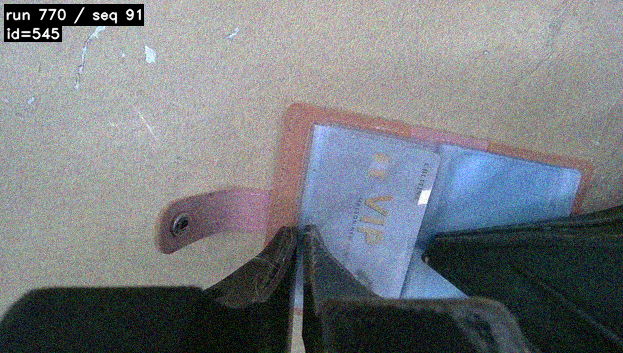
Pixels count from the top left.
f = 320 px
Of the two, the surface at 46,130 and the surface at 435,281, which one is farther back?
The surface at 435,281.

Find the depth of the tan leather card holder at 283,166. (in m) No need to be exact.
0.15 metres.

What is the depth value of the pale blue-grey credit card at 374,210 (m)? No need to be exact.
0.15 metres.

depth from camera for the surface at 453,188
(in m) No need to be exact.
0.15 metres.

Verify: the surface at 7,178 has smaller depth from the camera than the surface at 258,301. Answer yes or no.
No.

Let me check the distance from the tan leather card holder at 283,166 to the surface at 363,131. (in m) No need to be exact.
0.04 metres.

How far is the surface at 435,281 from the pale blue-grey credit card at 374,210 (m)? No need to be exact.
0.05 metres.

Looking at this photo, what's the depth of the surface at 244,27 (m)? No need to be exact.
0.14 metres.

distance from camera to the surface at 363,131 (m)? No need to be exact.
0.15 metres.

